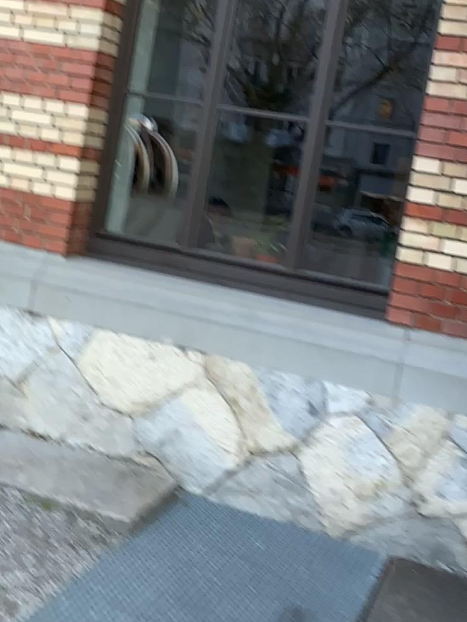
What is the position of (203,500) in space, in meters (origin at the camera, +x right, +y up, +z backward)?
(-0.15, -0.89, -4.97)

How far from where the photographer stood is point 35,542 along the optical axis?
13.5 feet

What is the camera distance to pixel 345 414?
4729mm

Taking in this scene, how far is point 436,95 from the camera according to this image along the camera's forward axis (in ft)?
15.0

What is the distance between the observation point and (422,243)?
466 cm

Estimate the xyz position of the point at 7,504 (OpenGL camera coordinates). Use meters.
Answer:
(-0.96, -0.82, -4.40)

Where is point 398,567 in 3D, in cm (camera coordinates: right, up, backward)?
(70, -109, -451)

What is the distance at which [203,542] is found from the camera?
4.47 metres

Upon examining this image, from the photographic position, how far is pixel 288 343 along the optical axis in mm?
4795

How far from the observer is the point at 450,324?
15.3 ft

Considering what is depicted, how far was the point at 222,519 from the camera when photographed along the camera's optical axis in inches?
188

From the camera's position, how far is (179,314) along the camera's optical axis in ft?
16.3
